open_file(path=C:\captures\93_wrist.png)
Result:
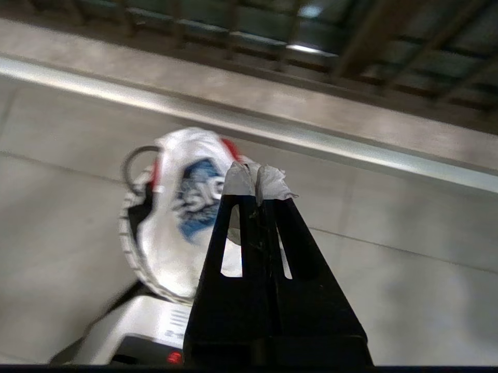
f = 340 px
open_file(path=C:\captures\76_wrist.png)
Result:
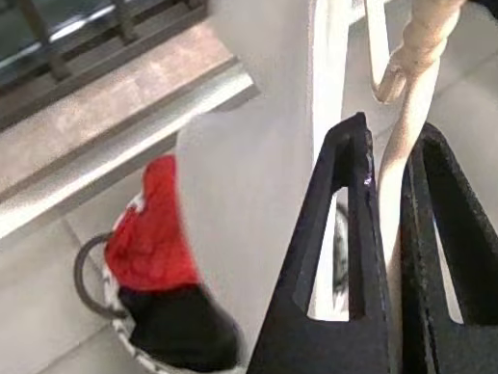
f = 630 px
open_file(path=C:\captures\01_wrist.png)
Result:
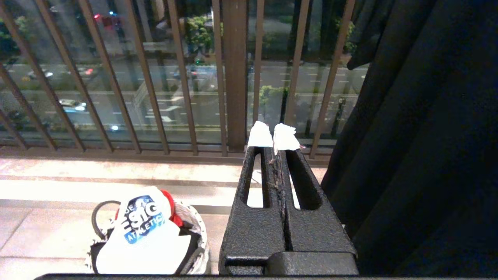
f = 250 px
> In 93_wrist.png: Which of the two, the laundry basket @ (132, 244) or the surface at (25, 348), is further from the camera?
surface at (25, 348)
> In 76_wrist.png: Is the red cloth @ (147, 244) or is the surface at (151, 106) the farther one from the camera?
surface at (151, 106)
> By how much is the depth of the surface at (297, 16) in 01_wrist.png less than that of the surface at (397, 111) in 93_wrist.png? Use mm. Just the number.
131
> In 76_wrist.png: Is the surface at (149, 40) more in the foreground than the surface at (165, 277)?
nope
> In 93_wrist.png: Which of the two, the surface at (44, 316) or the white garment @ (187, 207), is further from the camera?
surface at (44, 316)
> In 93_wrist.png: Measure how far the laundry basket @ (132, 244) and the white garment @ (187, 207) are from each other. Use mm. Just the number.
173
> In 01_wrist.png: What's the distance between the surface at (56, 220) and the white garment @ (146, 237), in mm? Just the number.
796
